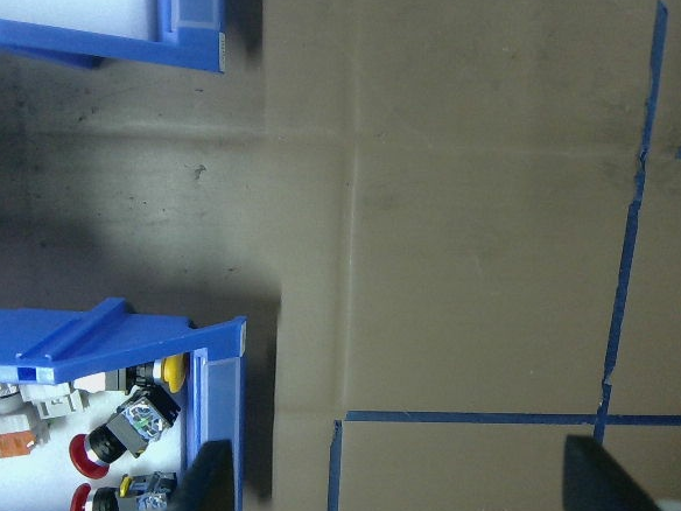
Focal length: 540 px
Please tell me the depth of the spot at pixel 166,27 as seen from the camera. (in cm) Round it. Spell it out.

Thirty-five centimetres

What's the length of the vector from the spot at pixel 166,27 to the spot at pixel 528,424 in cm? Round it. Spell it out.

Forty-three centimetres

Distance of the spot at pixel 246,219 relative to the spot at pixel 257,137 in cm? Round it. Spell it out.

Seven centimetres

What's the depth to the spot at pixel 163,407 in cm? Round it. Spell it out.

Forty-two centimetres

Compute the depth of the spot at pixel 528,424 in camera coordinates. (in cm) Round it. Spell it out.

Forty-eight centimetres

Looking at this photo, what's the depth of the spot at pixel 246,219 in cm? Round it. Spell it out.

Forty-four centimetres

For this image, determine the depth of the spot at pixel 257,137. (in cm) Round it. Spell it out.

Forty-two centimetres

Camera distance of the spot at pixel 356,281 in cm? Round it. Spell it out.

Forty-five centimetres

